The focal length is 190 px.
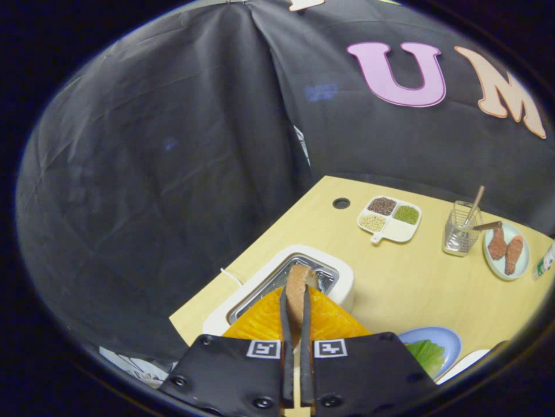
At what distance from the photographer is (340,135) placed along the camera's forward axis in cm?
62.2

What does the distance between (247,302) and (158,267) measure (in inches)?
22.45

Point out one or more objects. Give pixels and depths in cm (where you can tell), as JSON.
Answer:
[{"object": "worktop", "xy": [414, 278], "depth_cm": 28.5}, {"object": "divided dish", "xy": [390, 218], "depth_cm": 41.9}, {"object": "white toaster", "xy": [276, 284]}, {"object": "blue plate", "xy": [447, 342]}]

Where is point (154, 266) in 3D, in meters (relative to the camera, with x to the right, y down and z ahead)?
(-0.471, 0.236, 0.570)

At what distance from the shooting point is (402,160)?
20.66 inches

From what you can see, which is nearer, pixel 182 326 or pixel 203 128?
pixel 182 326

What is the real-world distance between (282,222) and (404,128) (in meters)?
0.52

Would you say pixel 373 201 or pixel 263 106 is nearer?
pixel 373 201

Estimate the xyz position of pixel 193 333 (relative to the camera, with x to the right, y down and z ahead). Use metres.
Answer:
(-0.211, 0.330, 0.320)

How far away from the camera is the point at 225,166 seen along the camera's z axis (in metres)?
0.64

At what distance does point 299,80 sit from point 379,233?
0.66 metres

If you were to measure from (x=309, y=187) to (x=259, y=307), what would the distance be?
2.654 feet

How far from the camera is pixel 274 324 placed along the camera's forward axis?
8.6 cm

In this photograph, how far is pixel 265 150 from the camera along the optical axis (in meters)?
0.71

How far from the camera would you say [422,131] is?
1.338 feet

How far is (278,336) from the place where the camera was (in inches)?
2.91

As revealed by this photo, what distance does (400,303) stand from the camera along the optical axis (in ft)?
0.84

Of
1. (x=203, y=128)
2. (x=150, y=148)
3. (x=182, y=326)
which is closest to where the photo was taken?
(x=182, y=326)
